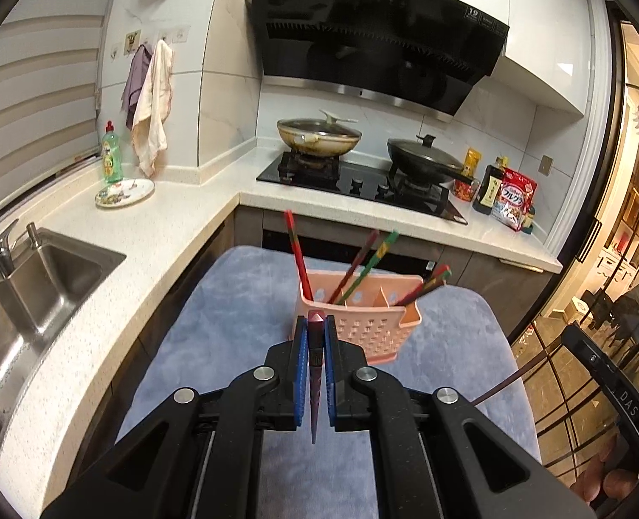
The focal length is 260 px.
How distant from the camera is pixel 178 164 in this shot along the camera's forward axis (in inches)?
27.34

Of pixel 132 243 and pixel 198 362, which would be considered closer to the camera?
pixel 198 362

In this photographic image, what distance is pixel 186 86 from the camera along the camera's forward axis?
1.817 feet

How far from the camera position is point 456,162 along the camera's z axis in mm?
843

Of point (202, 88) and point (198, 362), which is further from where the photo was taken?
point (202, 88)

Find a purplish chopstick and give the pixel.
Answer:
(315, 387)

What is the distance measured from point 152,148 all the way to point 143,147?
0.067 m

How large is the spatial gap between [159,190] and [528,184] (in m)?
1.432

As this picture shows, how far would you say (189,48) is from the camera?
0.484 m

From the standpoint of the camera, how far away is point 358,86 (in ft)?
3.104

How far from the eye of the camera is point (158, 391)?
29.0cm

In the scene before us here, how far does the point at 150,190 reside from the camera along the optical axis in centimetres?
63.2

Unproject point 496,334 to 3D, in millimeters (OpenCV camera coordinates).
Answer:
(420, 180, 500)

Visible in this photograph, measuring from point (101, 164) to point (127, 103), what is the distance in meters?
0.287

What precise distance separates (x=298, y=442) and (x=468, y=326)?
444mm

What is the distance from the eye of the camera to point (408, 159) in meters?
0.847

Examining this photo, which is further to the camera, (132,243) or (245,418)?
(132,243)

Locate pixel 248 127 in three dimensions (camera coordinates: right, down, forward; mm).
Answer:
(-323, -599, 1049)
